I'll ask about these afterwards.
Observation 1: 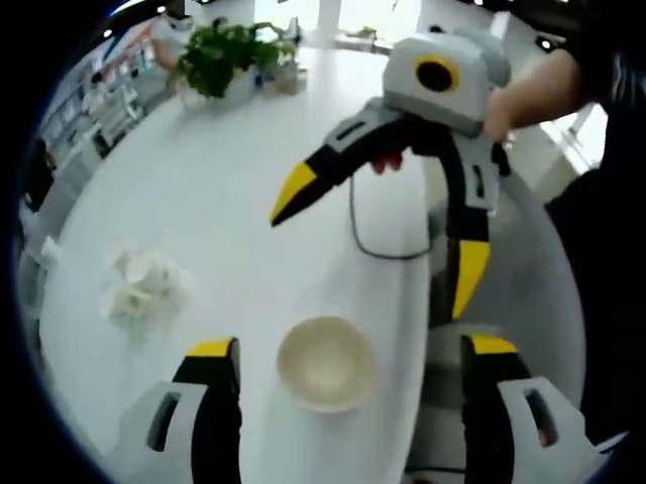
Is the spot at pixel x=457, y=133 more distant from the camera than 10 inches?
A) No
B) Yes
A
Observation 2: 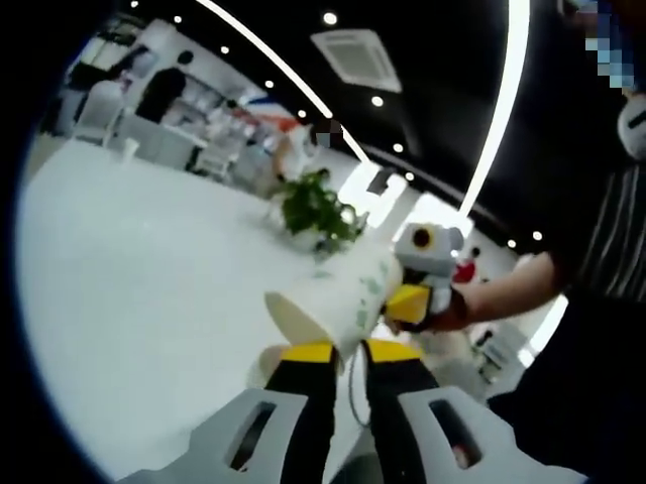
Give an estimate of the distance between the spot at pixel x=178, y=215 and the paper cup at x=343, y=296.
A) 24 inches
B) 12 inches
A
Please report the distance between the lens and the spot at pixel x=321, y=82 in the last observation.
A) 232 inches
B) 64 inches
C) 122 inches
C
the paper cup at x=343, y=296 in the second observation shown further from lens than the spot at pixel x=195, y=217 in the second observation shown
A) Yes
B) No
B
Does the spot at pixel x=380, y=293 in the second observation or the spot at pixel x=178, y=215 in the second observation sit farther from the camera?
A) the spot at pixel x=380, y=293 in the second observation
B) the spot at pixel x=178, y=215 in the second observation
B
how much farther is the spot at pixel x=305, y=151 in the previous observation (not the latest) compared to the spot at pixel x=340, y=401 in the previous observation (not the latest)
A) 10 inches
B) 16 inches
A
